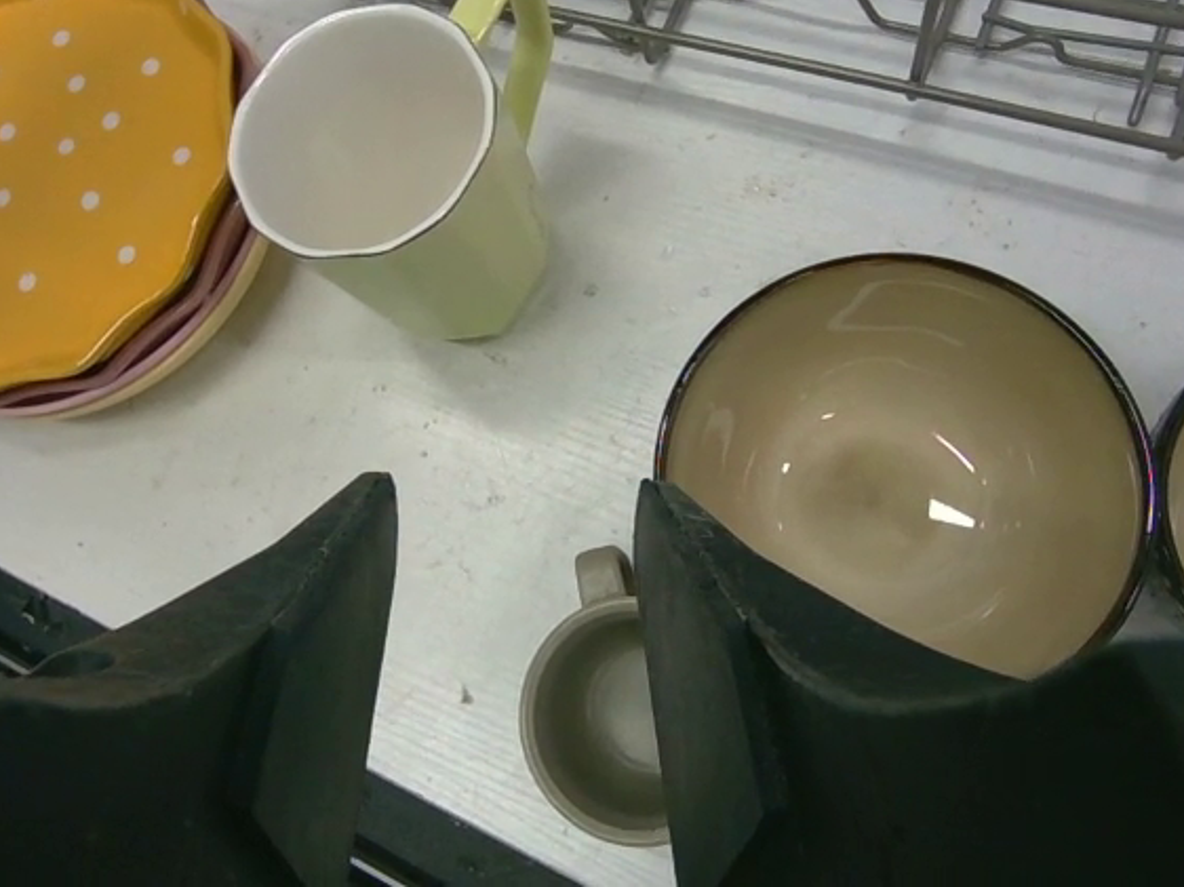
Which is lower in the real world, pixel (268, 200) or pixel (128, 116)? Of pixel (268, 200) and pixel (128, 116), pixel (128, 116) is lower.
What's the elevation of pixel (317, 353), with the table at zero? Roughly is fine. Pixel (317, 353) is 0 inches above the table.
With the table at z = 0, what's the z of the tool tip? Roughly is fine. To bring its tips level with the table, the hand must descend 7 inches.
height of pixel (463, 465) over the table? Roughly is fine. Measured up from the table, pixel (463, 465) is at 0 inches.
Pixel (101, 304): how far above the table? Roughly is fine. Relative to the table, the height of pixel (101, 304) is 2 inches.
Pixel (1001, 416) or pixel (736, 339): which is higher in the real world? The one that's higher is pixel (736, 339).
